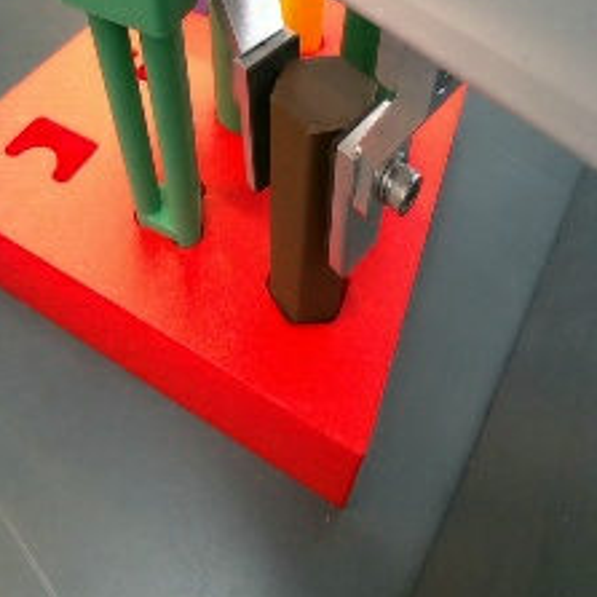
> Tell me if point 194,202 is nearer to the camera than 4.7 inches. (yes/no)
No
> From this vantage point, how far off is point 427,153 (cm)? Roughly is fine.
23 centimetres
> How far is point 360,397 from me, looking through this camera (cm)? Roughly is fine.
16 centimetres
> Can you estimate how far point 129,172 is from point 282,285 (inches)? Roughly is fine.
3 inches
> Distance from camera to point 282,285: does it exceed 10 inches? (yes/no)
No
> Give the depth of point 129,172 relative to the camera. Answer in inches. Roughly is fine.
7 inches
